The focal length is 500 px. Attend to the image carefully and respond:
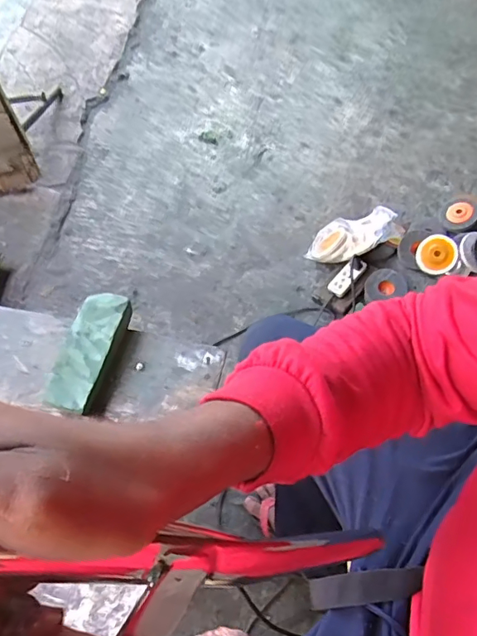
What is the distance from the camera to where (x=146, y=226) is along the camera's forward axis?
55.71 inches

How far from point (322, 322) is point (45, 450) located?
1095 mm

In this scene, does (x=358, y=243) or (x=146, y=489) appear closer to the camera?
(x=146, y=489)

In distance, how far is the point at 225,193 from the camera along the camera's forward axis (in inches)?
57.13

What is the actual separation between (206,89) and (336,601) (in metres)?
1.522

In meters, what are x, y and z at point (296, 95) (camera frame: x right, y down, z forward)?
(0.182, -0.635, 1.576)

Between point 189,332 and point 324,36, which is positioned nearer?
point 189,332

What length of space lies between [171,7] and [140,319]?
3.844 ft

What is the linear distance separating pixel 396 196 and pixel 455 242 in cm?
23.4

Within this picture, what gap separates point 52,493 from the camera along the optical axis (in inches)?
5.31

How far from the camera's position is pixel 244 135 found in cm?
153.2

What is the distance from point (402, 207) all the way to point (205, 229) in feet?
1.704

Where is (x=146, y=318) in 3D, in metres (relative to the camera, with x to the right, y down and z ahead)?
(-0.224, 0.012, 1.293)

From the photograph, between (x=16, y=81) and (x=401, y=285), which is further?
(x=16, y=81)

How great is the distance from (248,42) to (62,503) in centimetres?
182.8

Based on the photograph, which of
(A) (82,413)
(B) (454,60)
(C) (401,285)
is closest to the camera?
(A) (82,413)

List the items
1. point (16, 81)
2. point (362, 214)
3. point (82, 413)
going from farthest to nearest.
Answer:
point (16, 81)
point (362, 214)
point (82, 413)

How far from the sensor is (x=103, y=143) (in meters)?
1.590

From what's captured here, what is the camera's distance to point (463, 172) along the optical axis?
4.383ft

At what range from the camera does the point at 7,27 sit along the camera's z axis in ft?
6.237

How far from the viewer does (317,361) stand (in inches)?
11.29

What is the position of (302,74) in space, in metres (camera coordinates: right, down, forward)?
(0.203, -0.706, 1.610)

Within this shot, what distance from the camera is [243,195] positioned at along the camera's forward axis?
4.697 ft
